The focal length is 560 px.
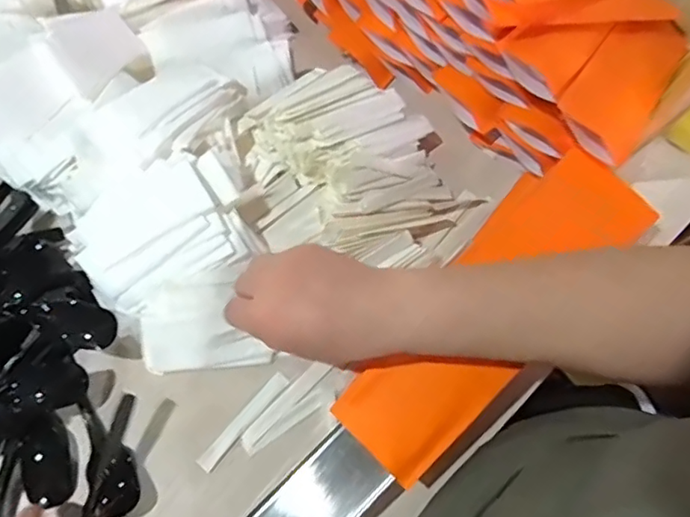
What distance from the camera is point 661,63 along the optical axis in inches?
23.15

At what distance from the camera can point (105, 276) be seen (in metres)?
0.427

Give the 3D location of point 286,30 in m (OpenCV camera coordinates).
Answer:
(-0.060, -0.235, 0.575)

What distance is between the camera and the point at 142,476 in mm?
410

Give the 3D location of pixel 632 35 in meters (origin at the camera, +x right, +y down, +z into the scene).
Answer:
(0.277, -0.216, 0.560)

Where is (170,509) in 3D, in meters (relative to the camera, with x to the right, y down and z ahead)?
(-0.128, 0.183, 0.404)

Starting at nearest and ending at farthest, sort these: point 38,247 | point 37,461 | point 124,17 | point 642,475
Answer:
point 642,475 < point 37,461 < point 38,247 < point 124,17

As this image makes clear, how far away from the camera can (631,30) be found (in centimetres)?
55.9

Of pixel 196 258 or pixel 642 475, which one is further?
pixel 196 258

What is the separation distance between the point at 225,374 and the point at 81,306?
0.123 m

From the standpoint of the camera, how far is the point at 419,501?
1.396ft

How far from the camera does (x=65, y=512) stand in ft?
1.291

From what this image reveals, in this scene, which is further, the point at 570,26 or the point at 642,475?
the point at 570,26

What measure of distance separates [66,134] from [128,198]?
0.069 m

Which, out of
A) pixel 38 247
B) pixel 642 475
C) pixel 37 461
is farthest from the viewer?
pixel 38 247

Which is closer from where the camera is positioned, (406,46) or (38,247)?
(38,247)

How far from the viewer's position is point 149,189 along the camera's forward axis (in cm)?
43.1

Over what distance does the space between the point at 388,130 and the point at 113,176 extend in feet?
0.779

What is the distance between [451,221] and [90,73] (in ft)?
1.119

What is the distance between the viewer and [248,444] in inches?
16.74

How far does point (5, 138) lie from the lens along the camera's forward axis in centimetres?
42.6

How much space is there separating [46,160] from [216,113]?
0.460 ft

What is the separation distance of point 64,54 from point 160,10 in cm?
11.5
